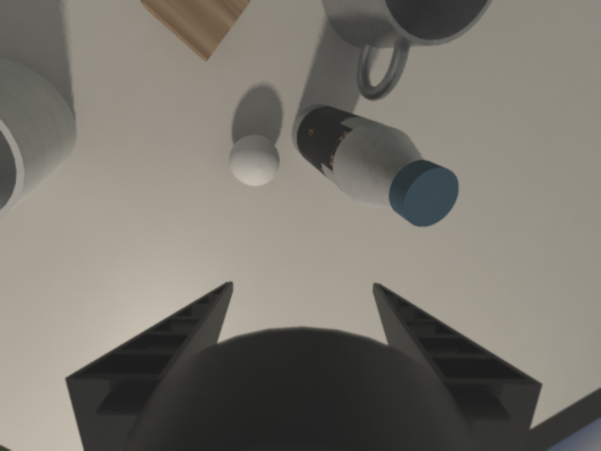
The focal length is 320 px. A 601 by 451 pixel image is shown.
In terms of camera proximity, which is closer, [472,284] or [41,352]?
[41,352]

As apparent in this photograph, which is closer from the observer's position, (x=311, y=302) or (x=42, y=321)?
(x=42, y=321)

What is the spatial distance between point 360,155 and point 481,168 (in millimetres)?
249

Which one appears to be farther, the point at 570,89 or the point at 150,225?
the point at 570,89

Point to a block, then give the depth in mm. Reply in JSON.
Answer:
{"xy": [197, 21], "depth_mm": 188}

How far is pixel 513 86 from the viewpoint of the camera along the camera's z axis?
324mm

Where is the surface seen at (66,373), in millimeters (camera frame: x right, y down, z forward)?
(-229, 144, 316)

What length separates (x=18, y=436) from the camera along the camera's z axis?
0.33m

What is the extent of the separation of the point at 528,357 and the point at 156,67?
28.48 inches

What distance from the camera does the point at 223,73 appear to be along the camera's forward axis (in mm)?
243

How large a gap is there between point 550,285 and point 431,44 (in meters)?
0.48

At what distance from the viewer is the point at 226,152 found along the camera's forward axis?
0.27m

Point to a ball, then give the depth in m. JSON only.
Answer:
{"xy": [254, 160], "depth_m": 0.239}

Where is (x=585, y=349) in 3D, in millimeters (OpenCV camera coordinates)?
(573, 250, 651)

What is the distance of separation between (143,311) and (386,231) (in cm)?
26.2

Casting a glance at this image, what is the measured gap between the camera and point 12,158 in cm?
22.3

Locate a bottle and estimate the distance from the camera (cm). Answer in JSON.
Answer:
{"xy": [375, 164], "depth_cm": 16.9}

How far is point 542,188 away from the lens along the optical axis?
0.40 metres

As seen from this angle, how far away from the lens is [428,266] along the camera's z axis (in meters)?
0.40

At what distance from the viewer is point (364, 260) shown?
0.37 metres
